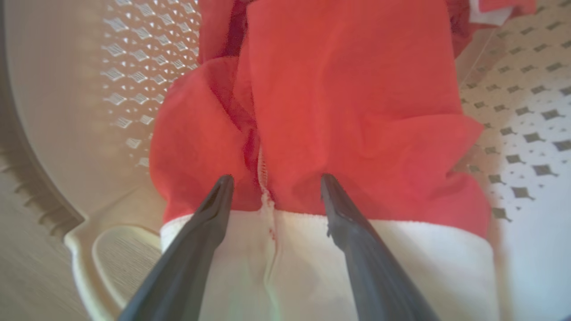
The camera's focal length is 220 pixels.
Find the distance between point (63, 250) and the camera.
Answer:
Point (63, 250) appears at a camera distance of 36.8cm.
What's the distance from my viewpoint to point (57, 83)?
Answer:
Point (57, 83) has a depth from the camera of 27.6cm.
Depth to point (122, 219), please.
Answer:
Along the camera's viewing axis, point (122, 219) is 31.7cm out.
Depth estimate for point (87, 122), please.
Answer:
The estimated depth of point (87, 122) from the camera is 28.2cm.
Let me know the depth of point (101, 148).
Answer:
Judging by eye, point (101, 148) is 28.9cm from the camera.
